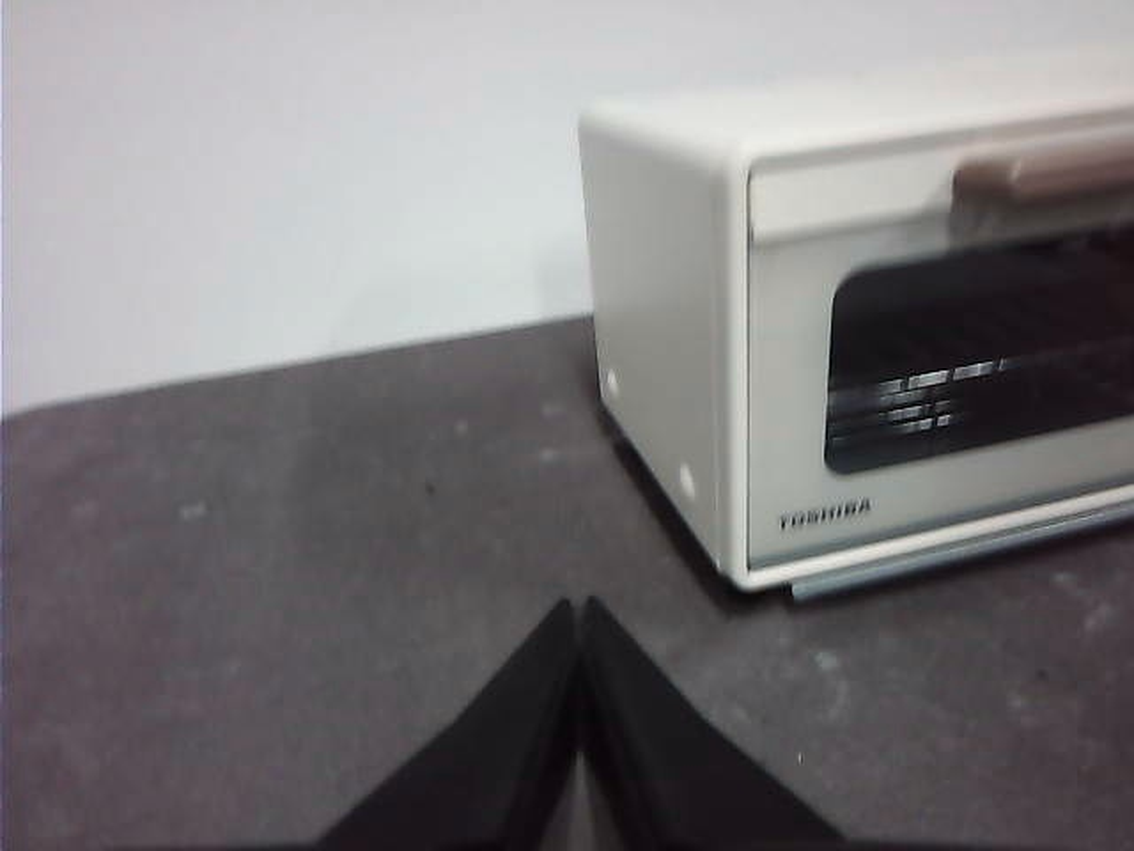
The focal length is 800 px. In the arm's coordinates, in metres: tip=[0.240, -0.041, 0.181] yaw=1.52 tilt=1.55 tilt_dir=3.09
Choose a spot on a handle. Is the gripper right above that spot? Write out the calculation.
Handle: pixel (1065, 172)
Going straight down, the gripper lands: below the image
Gap right in the image ~ 0.158 m
Gap up in the image ~ 0.162 m
Image right, in the arm's axes = (cos(yaw), sin(yaw)) = (cos(1.52), sin(1.52)) = (0.051, 0.999)
Image up, in the arm's axes = (-sin(yaw), cos(yaw)) = (-0.999, 0.051)
Move = gap right * image right + gap up * image up = 0.158 * (0.051, 0.999) + 0.162 * (-0.999, 0.051) = (-0.154, 0.166) m
Goal = tip + move = (0.240, -0.041) + (-0.154, 0.166) = (0.086, 0.125) m
Distance to move = sqrt((-0.154)**2 + 0.166**2) = 0.226 m
Lined up (within 0.02 m)? 0.226 >= 0.02, so no
